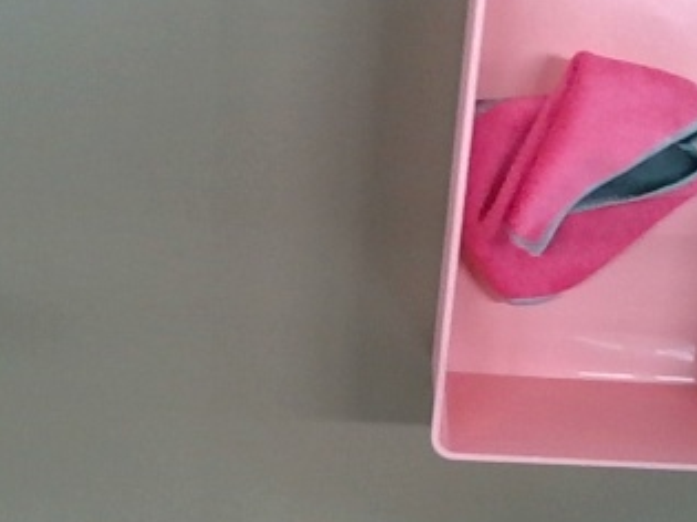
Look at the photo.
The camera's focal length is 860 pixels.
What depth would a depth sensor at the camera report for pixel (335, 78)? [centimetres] 52.7
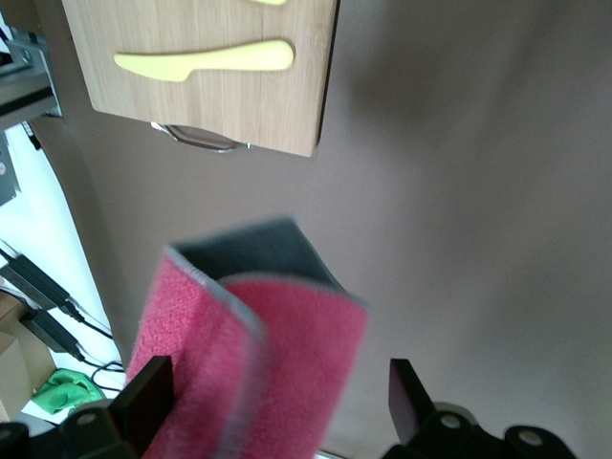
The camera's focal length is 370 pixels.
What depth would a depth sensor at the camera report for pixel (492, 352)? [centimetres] 47.7
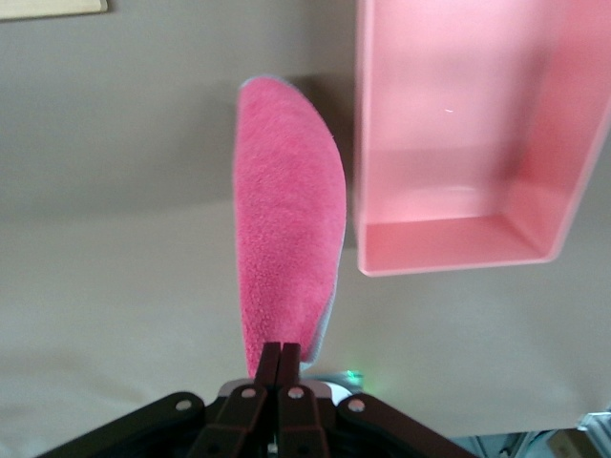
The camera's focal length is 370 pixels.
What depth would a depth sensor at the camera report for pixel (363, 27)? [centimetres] 31.6
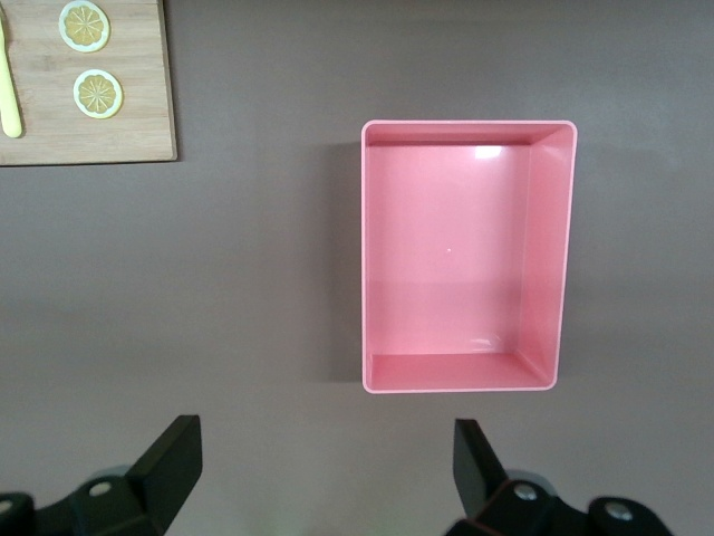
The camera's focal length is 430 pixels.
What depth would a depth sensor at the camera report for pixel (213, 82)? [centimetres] 55.1
